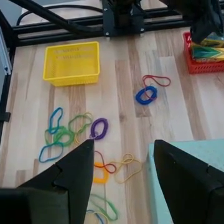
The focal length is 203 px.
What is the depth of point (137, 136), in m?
0.506
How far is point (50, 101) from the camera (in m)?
0.572
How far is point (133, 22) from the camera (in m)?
0.617
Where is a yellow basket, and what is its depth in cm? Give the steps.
Pixel: (71, 62)
Endpoints: (69, 43), (73, 85)
Size in the image = sqrt((73 - 69)**2 + (85 - 43)**2) = 42 px
Physical size ~ 12.0 cm
Distance from the camera = focal length * physical size / size in the image = 203 * 12.0 / 42 = 58.0 cm
